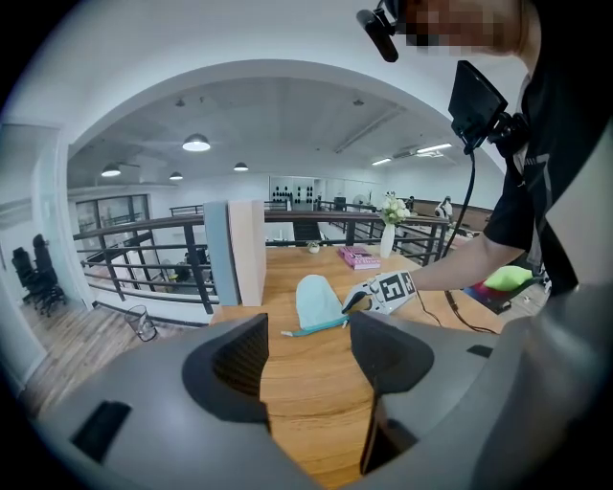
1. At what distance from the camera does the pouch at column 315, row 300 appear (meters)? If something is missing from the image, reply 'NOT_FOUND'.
I'd say 0.42 m.
